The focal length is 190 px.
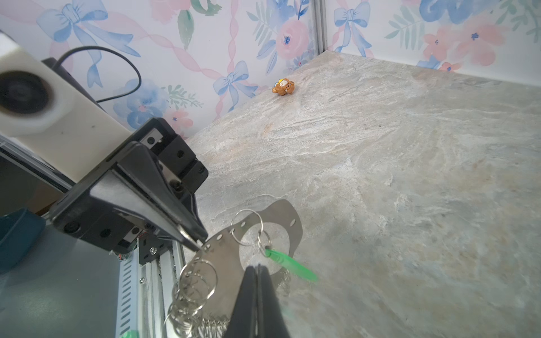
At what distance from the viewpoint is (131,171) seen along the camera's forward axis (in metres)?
0.129

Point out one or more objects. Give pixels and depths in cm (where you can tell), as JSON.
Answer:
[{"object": "bright green key", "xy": [293, 265]}, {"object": "bear figurine", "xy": [283, 86], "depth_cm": 60.6}, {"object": "key ring", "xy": [212, 285]}]

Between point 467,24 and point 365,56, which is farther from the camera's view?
point 365,56

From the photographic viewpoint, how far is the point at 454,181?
0.985 feet

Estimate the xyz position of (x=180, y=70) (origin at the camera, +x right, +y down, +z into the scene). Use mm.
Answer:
(-249, -292, 601)

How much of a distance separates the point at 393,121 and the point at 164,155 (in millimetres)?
463

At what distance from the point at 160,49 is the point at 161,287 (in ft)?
1.889

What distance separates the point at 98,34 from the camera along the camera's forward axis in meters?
0.479

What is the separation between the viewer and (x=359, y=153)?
0.391 metres

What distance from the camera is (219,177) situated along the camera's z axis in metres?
0.488

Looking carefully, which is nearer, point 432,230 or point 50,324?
point 432,230

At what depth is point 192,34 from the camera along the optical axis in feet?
1.862

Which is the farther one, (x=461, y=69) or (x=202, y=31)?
(x=202, y=31)

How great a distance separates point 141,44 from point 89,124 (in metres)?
0.535

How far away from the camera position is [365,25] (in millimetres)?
594

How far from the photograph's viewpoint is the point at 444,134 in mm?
358

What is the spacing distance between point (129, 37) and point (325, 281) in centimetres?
69.5

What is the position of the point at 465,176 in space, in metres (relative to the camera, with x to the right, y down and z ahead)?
(0.327, 0.010, 0.299)
